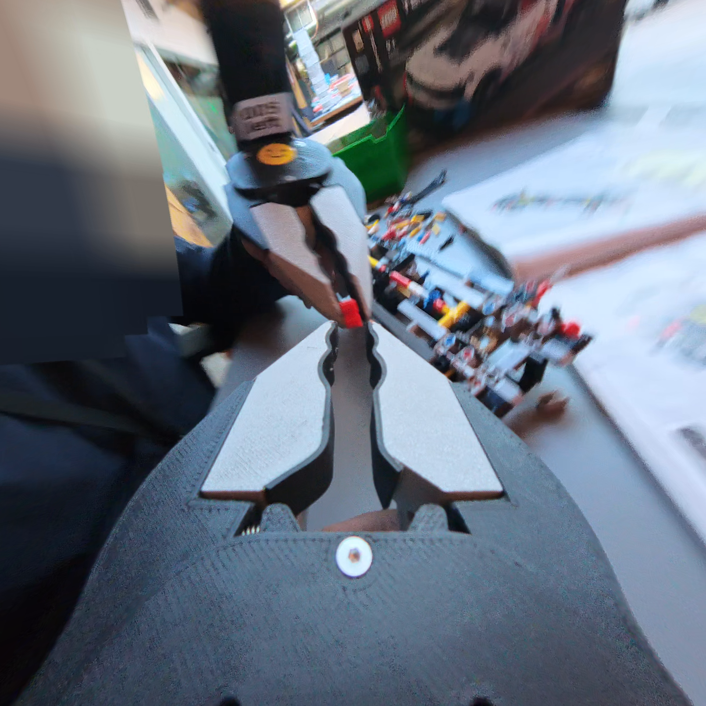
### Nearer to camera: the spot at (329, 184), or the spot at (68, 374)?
The spot at (329, 184)

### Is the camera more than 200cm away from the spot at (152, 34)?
Yes

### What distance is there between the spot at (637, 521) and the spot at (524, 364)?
~8.2cm

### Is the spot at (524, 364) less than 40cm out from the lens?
Yes

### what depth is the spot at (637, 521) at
~12.7cm

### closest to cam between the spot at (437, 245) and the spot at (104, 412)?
The spot at (104, 412)

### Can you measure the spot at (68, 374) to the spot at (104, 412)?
~4.0cm

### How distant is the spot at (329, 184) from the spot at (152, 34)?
~600.1cm

